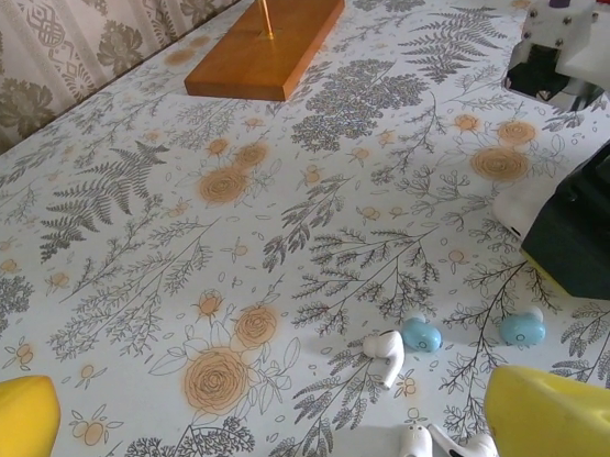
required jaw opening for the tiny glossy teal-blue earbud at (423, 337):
2 centimeters
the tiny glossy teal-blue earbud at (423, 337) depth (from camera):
24 centimeters
